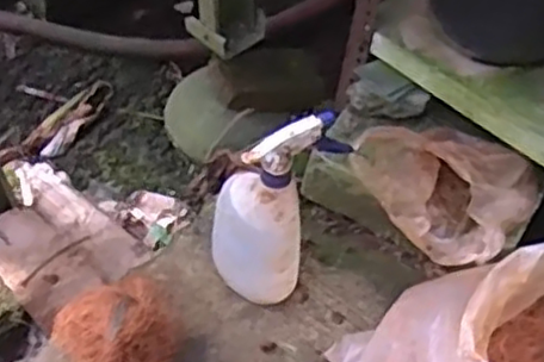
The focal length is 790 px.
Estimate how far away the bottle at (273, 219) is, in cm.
85.4
